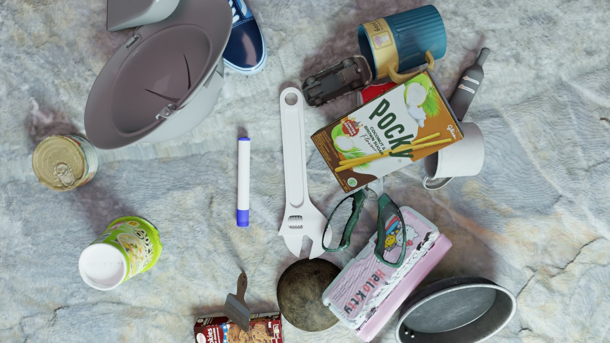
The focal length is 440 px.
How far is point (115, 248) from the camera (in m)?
0.62
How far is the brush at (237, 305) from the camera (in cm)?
65.5
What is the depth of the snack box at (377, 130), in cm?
61.5
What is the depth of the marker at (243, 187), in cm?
69.6
